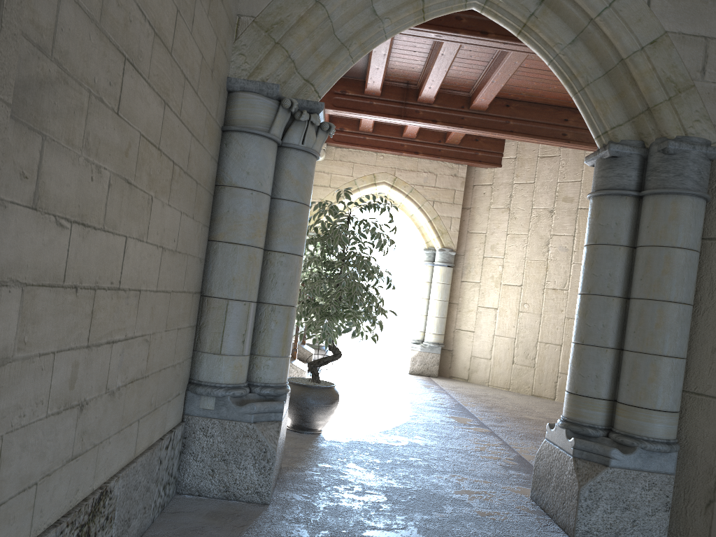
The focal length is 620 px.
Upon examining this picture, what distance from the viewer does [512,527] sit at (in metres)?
2.68

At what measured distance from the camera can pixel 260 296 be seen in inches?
107

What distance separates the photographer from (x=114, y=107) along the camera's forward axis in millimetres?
1423

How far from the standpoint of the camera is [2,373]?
3.56 ft

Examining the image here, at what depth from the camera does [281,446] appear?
9.40 ft

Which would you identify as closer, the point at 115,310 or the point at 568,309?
the point at 115,310

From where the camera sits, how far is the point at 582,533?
2.61m

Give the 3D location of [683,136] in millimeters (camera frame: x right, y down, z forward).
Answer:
(1389, -686, 2644)

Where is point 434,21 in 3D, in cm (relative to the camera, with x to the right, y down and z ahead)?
(56, -203, 456)

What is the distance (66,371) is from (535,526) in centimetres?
216

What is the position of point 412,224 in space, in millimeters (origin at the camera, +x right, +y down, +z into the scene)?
(756, -1012, 8642)

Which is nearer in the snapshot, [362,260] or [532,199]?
[362,260]

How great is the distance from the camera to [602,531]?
262 cm

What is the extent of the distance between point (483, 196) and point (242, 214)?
21.1 feet

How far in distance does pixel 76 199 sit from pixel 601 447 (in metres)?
2.29

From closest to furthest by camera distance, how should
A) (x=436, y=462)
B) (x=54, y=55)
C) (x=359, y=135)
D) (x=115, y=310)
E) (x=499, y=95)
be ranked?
(x=54, y=55)
(x=115, y=310)
(x=436, y=462)
(x=499, y=95)
(x=359, y=135)

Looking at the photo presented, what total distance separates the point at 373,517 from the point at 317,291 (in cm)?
163

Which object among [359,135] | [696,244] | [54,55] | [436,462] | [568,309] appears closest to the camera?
[54,55]

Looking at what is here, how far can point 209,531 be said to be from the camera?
2.21 metres

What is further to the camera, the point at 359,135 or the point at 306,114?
the point at 359,135

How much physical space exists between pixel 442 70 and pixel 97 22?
16.5 ft

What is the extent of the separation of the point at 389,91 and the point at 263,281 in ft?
15.4

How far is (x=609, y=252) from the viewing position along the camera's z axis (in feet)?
9.19
